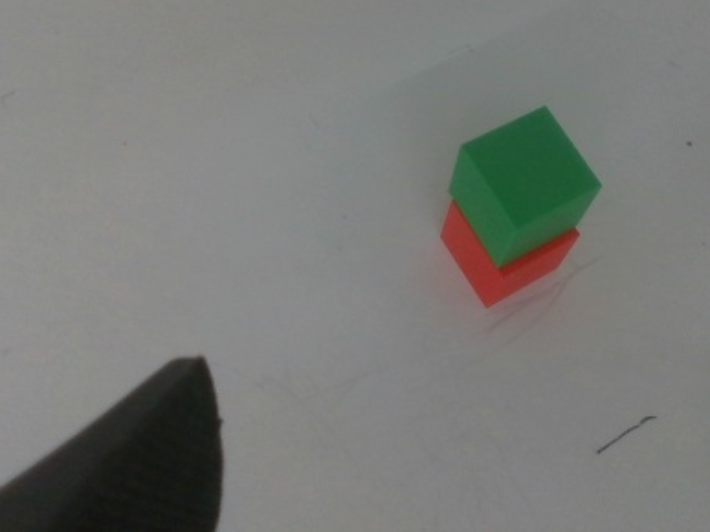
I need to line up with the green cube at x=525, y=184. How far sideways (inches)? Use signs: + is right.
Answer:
1.2
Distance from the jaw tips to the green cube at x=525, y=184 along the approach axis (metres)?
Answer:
0.257
